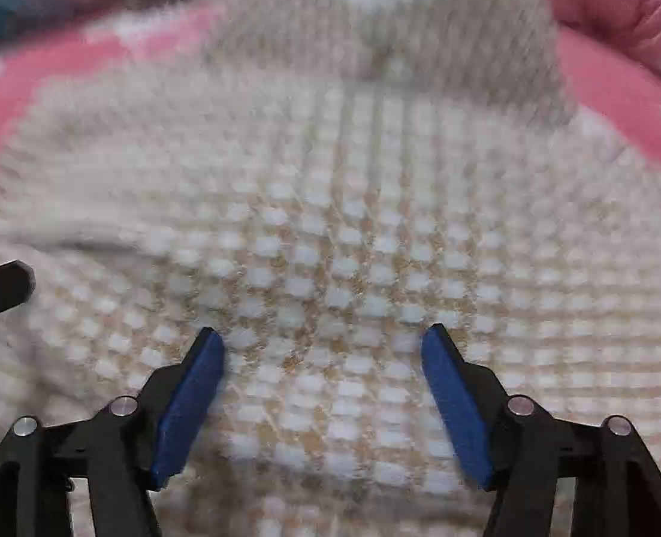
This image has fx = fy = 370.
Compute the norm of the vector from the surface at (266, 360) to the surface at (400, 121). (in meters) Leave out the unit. 0.116
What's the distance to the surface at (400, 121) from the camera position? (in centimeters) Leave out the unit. 15.7
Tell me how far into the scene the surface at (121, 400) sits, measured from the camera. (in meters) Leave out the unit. 0.073
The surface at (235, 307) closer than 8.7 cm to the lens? nope
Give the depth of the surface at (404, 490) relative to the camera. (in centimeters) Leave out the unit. 8.9
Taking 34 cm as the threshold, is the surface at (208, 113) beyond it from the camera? nope
